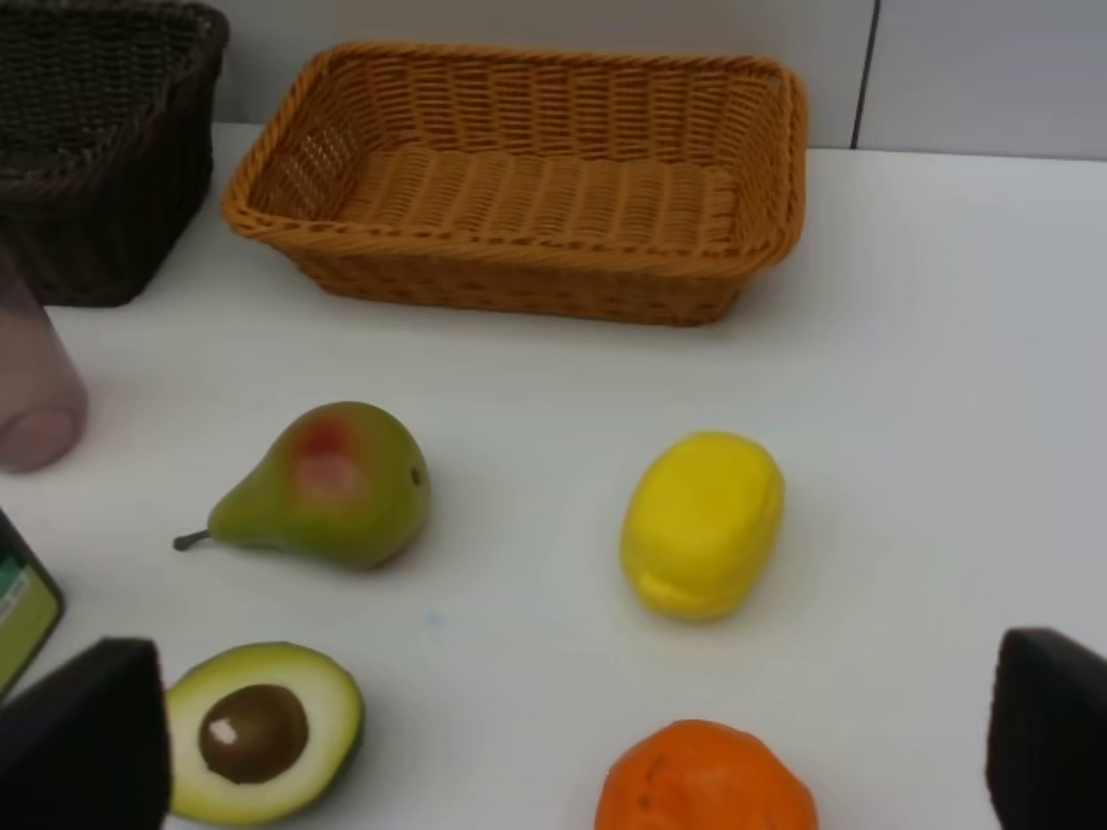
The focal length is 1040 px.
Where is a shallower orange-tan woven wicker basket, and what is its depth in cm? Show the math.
Location: (521, 279)
Opposite edges: (235, 170), (805, 195)
Size in the image = √((805 - 235)² + (195 - 170)²) = 571 px
Real size ≈ 29.6 cm
Distance = focal length · real size / size in the image = 1040 · 29.6 / 571 = 53.9 cm
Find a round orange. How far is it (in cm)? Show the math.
Location: (708, 794)
Opposite edges: (607, 774), (794, 774)
Size in the image = 794 - 607 = 187 px
Real size ≈ 6.1 cm
Distance = focal length · real size / size in the image = 1040 · 6.1 / 187 = 33.9 cm
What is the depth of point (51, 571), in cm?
47.7
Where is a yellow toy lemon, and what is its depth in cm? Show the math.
Location: (701, 524)
Opposite edges: (671, 615), (731, 435)
Size in the image = √((731 - 671)² + (615 - 435)²) = 190 px
Real size ≈ 7.8 cm
Distance = focal length · real size / size in the image = 1040 · 7.8 / 190 = 42.7 cm
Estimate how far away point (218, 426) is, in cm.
53.2
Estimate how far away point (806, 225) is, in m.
0.62
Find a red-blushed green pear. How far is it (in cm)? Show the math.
Location: (326, 490)
Opposite edges: (255, 466), (429, 498)
Size in the image = √((429 - 255)² + (498 - 466)²) = 177 px
Real size ≈ 7.6 cm
Distance = focal length · real size / size in the image = 1040 · 7.6 / 177 = 44.7 cm
